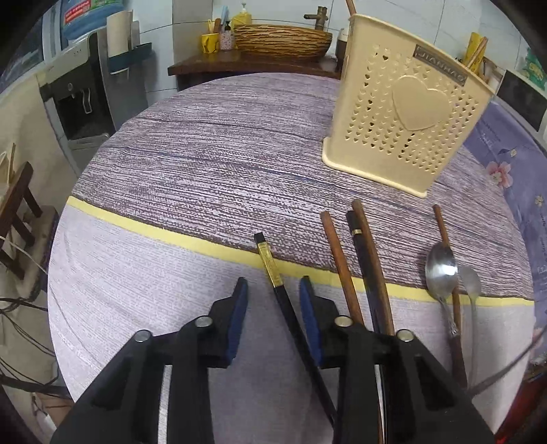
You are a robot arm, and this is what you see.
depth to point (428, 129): 13.4 cm.
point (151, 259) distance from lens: 13.3 cm.
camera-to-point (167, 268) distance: 13.1 cm.
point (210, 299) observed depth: 12.3 cm.
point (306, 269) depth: 14.0 cm.
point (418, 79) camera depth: 10.2 cm.
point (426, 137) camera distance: 14.2 cm.
